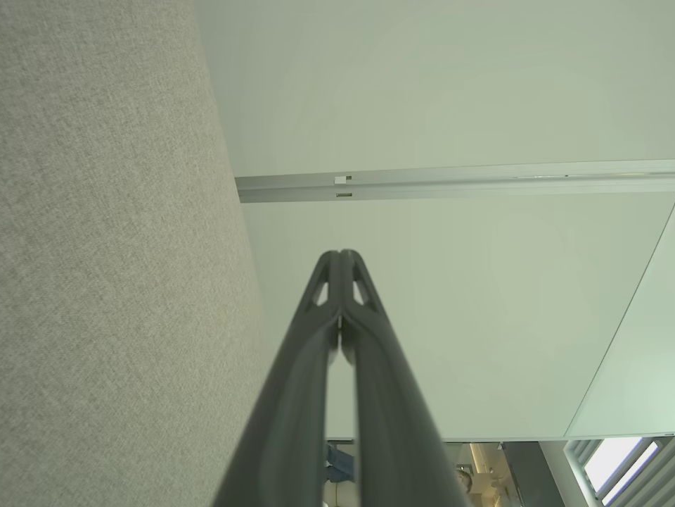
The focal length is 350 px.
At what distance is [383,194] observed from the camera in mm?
723

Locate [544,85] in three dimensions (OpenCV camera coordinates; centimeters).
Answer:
(36.3, -29.3, 58.0)

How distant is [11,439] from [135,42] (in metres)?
0.231

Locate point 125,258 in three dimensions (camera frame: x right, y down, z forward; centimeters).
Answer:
(-12.9, 0.3, 20.5)

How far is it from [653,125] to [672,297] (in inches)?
18.18

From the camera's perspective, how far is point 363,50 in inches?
22.82

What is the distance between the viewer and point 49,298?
155 mm

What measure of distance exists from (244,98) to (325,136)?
0.561ft

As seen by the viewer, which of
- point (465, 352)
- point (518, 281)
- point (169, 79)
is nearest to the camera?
point (169, 79)

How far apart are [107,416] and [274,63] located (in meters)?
0.605

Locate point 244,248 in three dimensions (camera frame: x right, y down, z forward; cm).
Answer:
(-11.7, -0.8, 43.5)

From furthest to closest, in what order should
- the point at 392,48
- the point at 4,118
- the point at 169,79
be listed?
the point at 392,48, the point at 169,79, the point at 4,118

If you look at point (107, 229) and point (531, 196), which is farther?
point (531, 196)

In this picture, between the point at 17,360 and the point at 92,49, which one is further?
the point at 92,49

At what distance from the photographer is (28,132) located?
14.2 centimetres

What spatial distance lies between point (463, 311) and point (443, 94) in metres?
0.535

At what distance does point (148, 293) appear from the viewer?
0.227 meters

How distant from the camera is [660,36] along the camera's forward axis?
20.53 inches

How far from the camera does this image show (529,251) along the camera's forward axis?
775 mm

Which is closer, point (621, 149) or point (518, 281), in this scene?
point (621, 149)

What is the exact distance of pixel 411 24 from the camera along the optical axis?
1.807 ft

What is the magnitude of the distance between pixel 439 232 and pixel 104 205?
688 millimetres

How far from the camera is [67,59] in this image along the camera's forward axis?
16.1 centimetres
